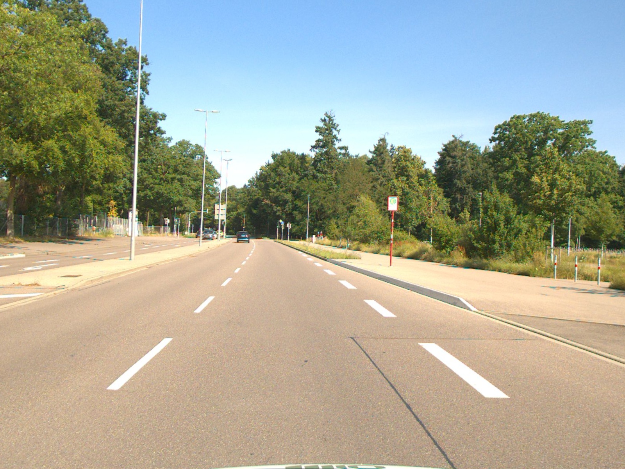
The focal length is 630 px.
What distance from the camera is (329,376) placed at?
6.92 meters

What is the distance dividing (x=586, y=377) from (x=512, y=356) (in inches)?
52.1

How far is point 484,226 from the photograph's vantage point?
35822 millimetres

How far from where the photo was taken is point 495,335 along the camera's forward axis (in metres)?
10.1

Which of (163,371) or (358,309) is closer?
(163,371)

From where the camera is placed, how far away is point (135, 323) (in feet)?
34.7

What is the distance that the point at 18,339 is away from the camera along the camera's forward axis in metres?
8.86

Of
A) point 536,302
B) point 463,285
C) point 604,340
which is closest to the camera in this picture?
point 604,340

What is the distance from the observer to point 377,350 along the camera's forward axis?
8479mm

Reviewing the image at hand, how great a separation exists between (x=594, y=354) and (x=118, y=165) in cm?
4652

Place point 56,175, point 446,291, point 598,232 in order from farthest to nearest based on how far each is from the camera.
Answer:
point 598,232, point 56,175, point 446,291

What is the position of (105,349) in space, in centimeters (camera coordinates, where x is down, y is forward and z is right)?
(144, 830, -273)

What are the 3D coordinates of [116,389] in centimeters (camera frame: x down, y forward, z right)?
(143, 606, -189)

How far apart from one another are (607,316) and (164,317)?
8.62 metres

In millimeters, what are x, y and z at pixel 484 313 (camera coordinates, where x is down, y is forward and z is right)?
(1544, 13083, 3550)

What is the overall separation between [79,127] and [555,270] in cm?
3609

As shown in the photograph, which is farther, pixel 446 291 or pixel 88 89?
pixel 88 89

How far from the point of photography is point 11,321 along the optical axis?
10.6 meters

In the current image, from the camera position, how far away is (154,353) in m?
8.05

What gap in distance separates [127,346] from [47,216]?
58070mm

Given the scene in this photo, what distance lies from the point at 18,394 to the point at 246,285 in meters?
12.2

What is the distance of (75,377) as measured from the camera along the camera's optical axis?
6.51 m

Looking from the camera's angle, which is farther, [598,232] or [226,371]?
[598,232]
